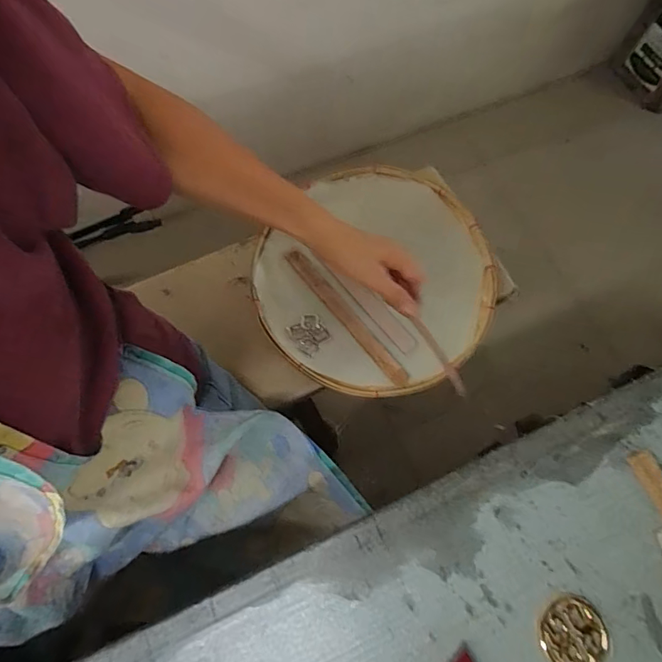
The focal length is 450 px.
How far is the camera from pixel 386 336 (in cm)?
61.4

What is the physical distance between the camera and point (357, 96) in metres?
1.132

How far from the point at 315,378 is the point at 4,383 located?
1.232 feet

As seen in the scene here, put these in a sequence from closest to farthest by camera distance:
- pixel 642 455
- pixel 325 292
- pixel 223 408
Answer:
1. pixel 642 455
2. pixel 223 408
3. pixel 325 292

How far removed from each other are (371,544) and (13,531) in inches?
8.70

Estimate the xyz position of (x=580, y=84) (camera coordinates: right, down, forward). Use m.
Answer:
(0.813, -0.803, 1.425)

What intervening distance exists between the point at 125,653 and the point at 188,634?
41mm

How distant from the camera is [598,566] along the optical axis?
324 mm

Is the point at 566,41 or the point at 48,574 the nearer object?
the point at 48,574

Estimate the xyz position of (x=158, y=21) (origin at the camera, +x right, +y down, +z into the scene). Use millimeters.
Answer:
(-301, -543, 793)

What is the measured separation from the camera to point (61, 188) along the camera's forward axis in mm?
244

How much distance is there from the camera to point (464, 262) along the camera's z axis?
25.45 inches

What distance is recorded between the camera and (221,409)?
499mm

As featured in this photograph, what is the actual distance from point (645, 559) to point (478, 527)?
4.78 inches

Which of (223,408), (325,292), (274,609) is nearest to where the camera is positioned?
(274,609)

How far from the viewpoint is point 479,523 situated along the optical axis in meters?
0.335

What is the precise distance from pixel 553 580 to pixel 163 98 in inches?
18.32

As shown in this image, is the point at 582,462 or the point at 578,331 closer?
the point at 582,462

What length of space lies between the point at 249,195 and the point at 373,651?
1.187 feet

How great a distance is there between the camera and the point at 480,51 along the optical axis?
1184 mm

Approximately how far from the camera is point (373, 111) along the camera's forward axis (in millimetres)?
1207

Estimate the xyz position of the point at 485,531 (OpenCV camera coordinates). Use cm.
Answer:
(11.4, 14.6, 33.3)

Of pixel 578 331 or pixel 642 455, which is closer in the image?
pixel 642 455
